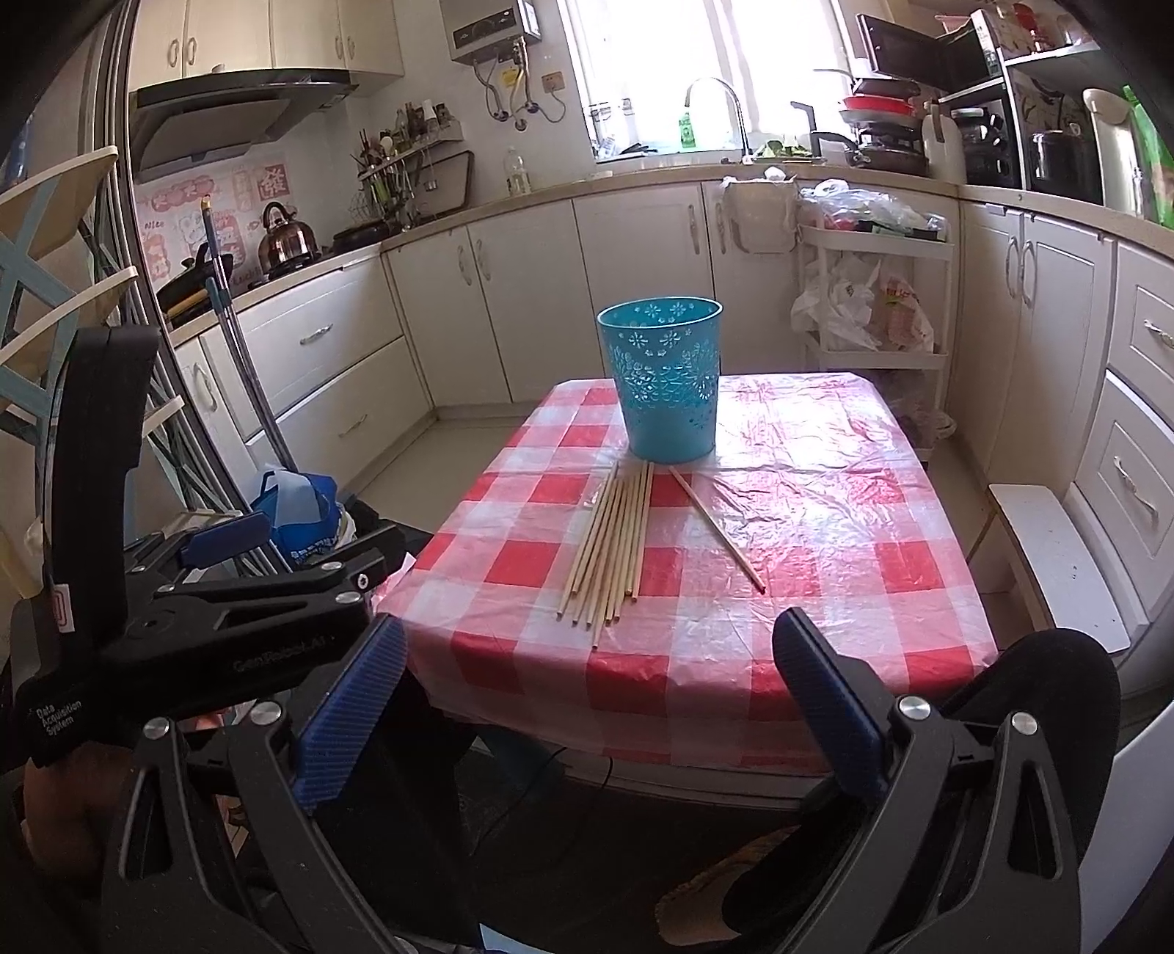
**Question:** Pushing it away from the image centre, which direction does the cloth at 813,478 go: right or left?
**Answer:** Right.

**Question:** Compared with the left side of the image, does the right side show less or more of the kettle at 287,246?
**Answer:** Less.

